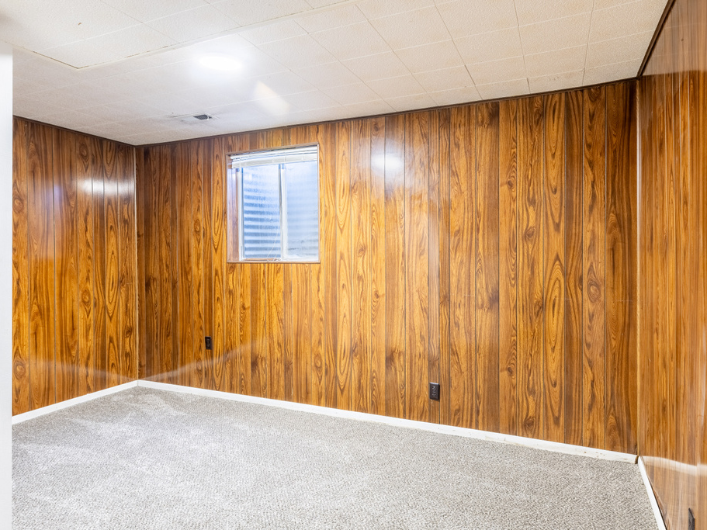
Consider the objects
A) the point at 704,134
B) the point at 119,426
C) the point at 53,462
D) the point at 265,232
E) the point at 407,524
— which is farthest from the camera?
the point at 265,232

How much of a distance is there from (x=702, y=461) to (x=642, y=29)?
1762mm

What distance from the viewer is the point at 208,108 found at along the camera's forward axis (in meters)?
3.15

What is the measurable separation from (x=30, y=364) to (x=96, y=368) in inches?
23.2

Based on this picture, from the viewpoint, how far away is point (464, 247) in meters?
3.12

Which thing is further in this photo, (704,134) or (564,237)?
(564,237)

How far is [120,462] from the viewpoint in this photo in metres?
2.70

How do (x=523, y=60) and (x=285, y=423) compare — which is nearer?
(x=523, y=60)

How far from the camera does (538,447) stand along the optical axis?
9.66 feet

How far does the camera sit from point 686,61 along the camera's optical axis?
5.37 feet

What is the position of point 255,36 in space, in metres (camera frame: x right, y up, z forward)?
(-0.44, 1.02, 2.09)

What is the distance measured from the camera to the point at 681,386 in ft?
5.62

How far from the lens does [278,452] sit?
286 cm

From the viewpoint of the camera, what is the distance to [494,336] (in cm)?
306

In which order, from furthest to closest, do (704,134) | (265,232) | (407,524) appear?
(265,232), (407,524), (704,134)

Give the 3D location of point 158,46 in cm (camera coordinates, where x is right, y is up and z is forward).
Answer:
(-91, 102, 217)

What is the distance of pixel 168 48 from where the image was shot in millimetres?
2195

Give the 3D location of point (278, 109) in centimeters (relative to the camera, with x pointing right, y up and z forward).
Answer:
(-51, 106, 319)

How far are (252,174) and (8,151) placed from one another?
7.13 feet

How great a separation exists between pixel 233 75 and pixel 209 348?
91.8 inches

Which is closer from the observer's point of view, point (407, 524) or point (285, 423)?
point (407, 524)

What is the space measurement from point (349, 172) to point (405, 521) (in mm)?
2287

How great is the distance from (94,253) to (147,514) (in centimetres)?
250
